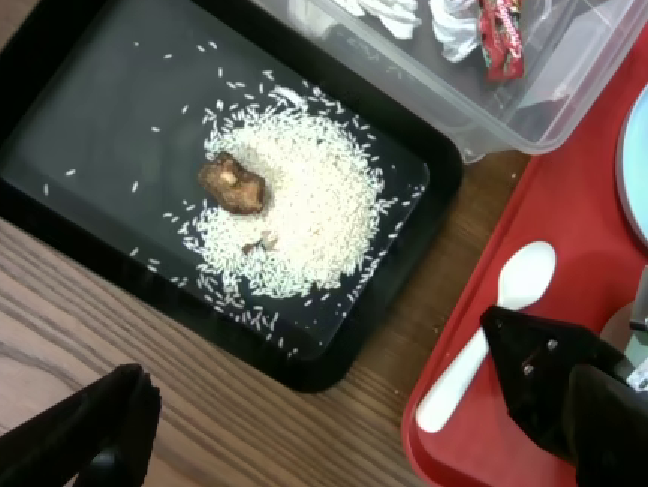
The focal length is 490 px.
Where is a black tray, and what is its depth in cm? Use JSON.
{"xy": [77, 90], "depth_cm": 31.2}
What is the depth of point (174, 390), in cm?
32.3
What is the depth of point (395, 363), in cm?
34.9
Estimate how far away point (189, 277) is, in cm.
32.3
